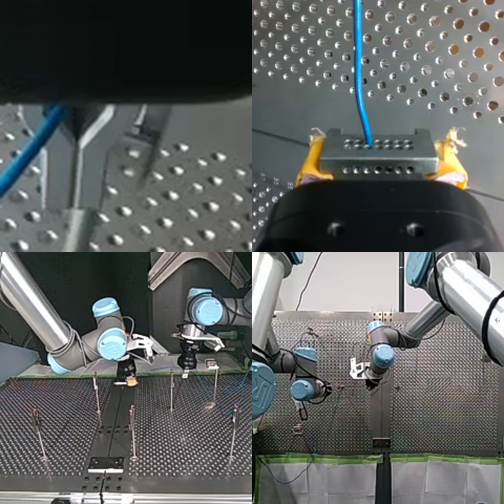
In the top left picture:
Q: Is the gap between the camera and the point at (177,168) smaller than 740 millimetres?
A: Yes.
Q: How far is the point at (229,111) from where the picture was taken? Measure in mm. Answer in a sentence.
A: The point at (229,111) sits 426 millimetres from the camera.
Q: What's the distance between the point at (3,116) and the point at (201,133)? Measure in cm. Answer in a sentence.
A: Measured point to point, the point at (3,116) and the point at (201,133) are 11 centimetres apart.
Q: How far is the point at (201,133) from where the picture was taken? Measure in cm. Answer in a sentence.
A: Measured from the camera, the point at (201,133) is 41 centimetres away.
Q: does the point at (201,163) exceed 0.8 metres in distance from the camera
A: No.
